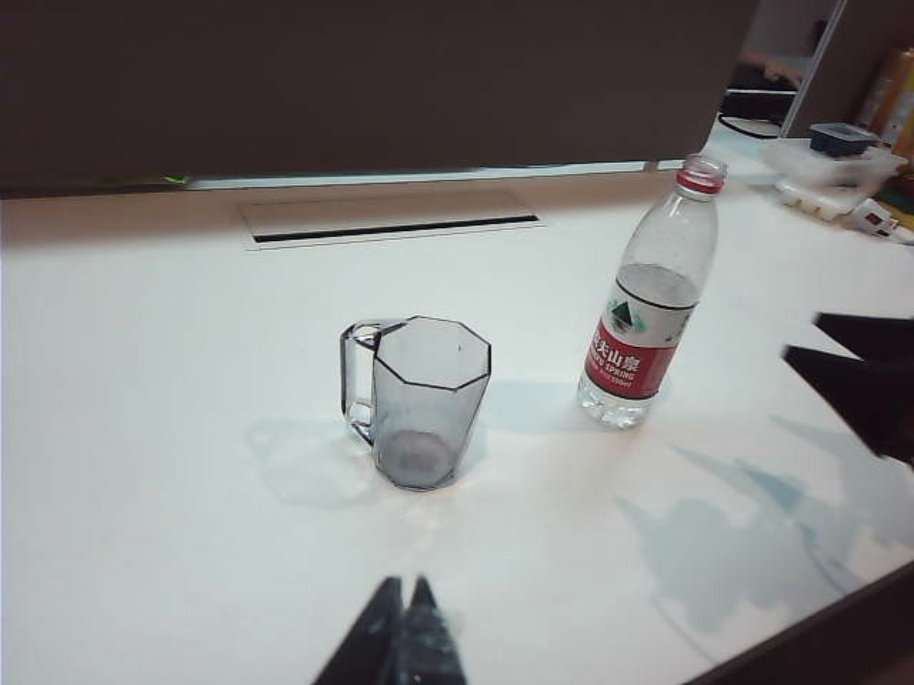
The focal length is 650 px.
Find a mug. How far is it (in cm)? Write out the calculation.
Position in the image: (430, 363)
Edges: (415, 317), (415, 488)
Span in the image = 488 - 317 = 171 px
True span ≈ 12.3 cm
Distance = focal length * true span / span in the image = 650 * 12.3 / 171 = 46.8 cm
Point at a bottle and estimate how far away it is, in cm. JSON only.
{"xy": [664, 267], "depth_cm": 46.6}
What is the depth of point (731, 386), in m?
0.63
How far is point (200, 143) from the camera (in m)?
0.77
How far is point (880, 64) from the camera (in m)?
1.24
